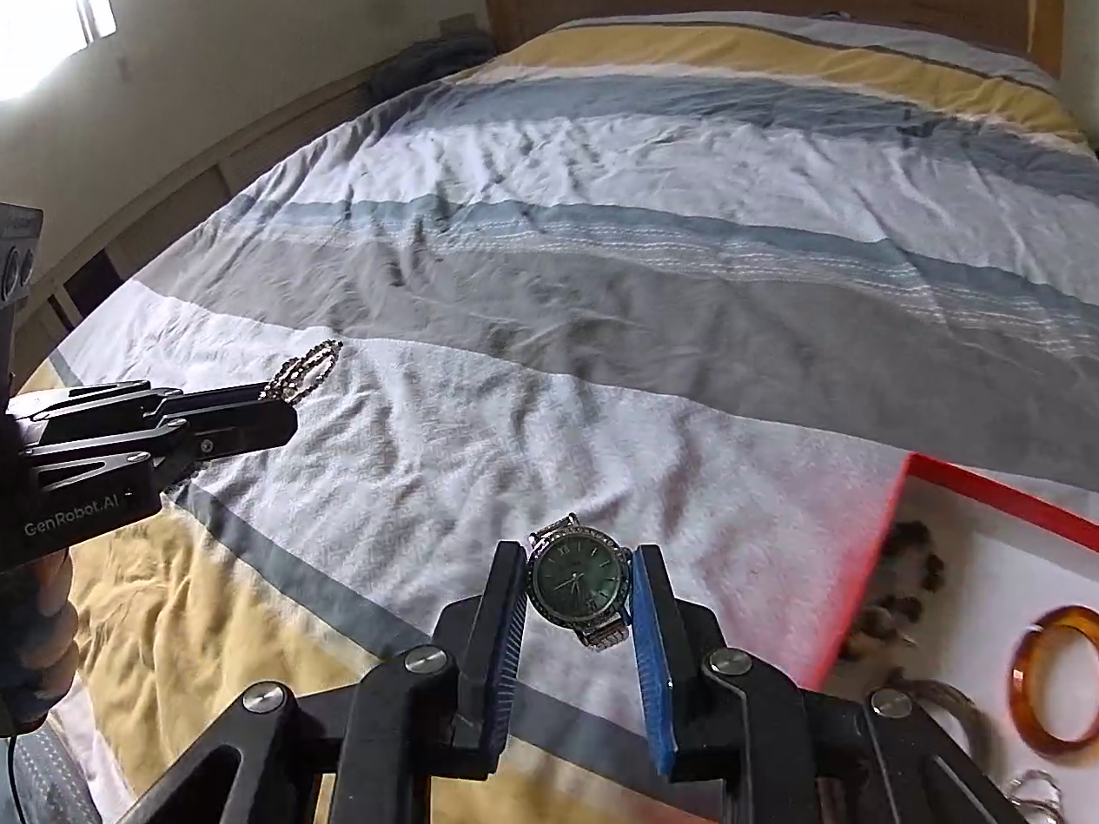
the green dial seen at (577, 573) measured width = 1.8 centimetres.
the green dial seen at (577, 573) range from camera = 11.3 centimetres.
